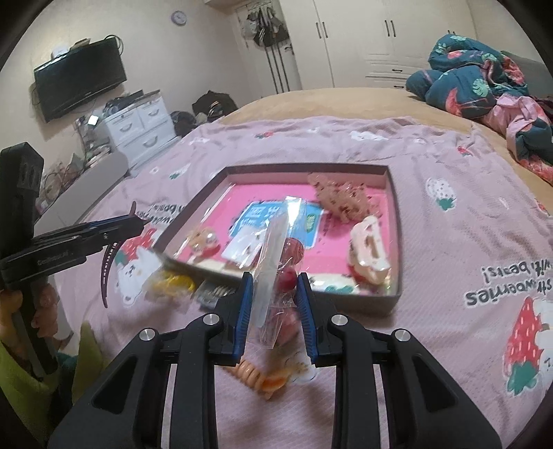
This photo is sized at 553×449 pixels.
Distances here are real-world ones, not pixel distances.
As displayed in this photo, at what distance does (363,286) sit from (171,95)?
7.842ft

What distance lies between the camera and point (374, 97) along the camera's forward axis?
0.908 meters

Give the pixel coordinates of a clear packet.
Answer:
(273, 273)

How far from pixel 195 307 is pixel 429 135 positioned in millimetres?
630

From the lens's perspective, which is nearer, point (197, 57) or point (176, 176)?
point (176, 176)

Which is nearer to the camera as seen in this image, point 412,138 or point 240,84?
point 412,138

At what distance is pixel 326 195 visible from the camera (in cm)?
27.8

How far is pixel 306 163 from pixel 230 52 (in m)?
3.246

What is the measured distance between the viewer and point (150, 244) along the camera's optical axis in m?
0.330

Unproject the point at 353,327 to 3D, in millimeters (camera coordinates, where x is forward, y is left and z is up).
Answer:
(71, -30, -38)

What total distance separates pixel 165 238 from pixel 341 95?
119.8 centimetres

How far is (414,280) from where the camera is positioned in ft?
0.602

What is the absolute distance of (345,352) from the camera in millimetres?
60

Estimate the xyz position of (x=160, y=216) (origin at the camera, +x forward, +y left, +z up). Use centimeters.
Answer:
(39.0, 23.3, 2.2)

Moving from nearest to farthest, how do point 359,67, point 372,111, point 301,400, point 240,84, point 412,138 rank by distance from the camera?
point 301,400 → point 412,138 → point 372,111 → point 359,67 → point 240,84

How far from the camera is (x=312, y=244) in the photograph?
0.844 ft

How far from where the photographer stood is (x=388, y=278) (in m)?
0.194

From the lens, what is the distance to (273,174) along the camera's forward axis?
377 millimetres
